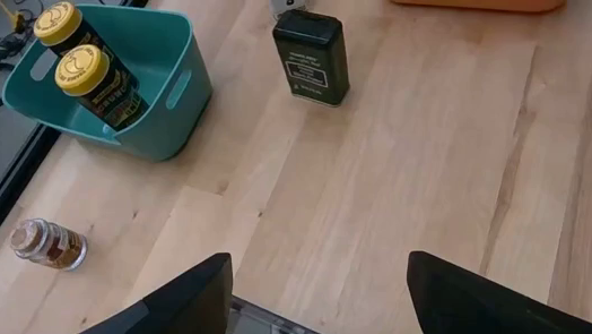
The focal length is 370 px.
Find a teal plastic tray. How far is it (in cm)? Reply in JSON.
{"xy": [148, 35], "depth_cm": 40.6}
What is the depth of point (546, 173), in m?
0.295
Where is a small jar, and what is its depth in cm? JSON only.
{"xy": [93, 80], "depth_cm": 32.1}
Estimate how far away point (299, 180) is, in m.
0.350
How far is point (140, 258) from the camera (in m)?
0.360
